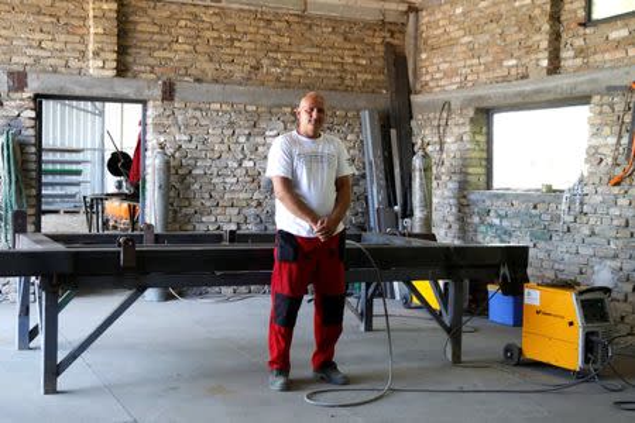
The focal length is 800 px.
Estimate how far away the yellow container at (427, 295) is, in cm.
826.6
